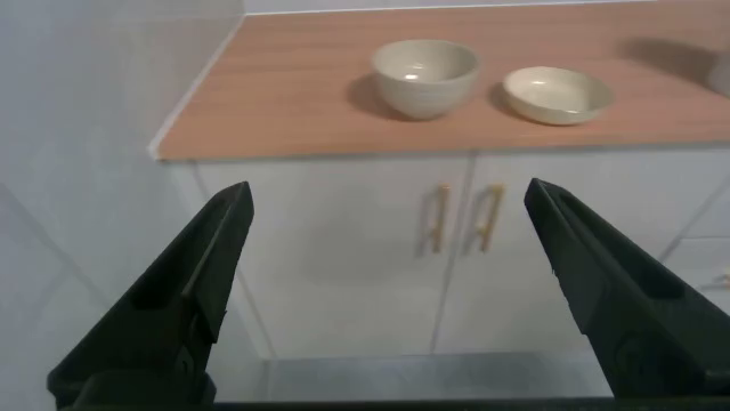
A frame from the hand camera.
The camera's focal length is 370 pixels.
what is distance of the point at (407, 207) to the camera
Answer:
53.3 cm
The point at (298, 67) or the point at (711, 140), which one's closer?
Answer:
the point at (711, 140)
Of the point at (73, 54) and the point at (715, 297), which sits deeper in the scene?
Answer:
the point at (715, 297)
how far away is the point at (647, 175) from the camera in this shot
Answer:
49.8 cm
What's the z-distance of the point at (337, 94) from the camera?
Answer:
55.5 cm
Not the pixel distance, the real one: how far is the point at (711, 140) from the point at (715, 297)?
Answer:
42.4 cm
